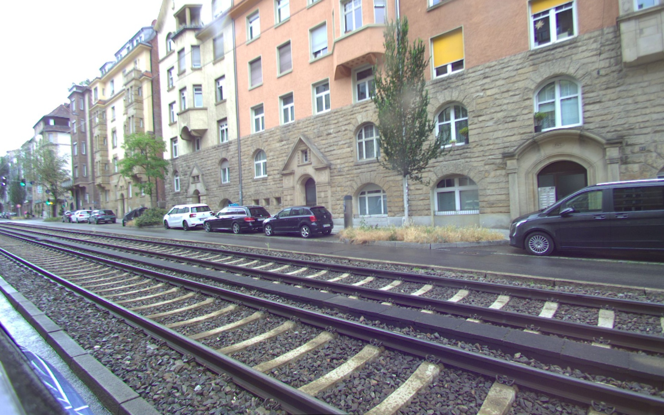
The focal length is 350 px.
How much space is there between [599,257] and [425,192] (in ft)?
27.4

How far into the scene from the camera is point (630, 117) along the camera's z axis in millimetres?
11683

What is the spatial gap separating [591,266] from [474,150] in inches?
295

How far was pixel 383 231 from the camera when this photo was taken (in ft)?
48.0

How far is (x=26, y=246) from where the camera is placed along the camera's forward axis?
16537mm

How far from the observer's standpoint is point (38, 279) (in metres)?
7.97

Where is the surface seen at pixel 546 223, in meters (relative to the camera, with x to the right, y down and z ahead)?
(5.93, 0.46, 9.29)

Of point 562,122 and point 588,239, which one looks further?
point 562,122

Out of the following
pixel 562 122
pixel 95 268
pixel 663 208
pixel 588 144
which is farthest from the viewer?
pixel 562 122

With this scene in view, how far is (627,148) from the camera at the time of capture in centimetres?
1173

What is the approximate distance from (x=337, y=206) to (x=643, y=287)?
13974 mm

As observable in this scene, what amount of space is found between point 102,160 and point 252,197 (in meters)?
31.1

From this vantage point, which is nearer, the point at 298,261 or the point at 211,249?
the point at 298,261

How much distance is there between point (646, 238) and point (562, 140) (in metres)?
6.04

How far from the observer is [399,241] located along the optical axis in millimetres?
12360

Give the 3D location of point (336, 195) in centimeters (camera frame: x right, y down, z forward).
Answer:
(58, -61, 2004)

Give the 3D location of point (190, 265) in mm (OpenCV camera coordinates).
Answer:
(-3643, 1542, 9243)

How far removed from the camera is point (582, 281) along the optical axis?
8.73 m

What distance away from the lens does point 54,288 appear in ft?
22.8

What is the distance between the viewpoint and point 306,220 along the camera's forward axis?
50.9 feet

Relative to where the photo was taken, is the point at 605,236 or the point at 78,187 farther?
the point at 78,187

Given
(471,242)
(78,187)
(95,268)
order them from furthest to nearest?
(78,187) → (471,242) → (95,268)

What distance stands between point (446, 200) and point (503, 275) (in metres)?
4.11
